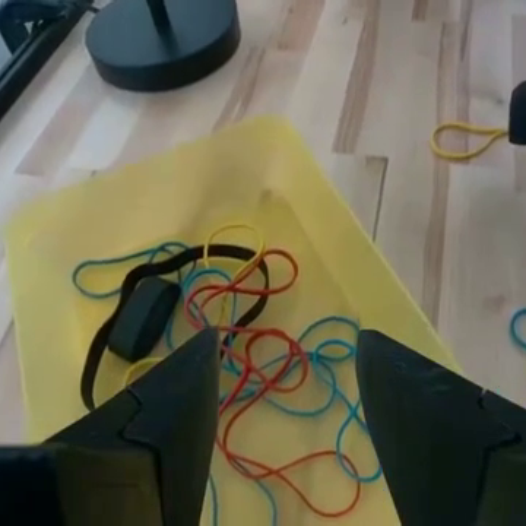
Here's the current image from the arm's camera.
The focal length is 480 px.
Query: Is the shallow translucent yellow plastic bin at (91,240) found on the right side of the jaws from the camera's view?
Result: No.
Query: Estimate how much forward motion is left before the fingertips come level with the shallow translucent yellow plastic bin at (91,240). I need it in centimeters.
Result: 21.7 cm.
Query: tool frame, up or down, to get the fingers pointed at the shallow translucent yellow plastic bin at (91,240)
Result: Down.
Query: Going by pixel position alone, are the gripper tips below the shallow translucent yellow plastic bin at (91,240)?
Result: Yes.
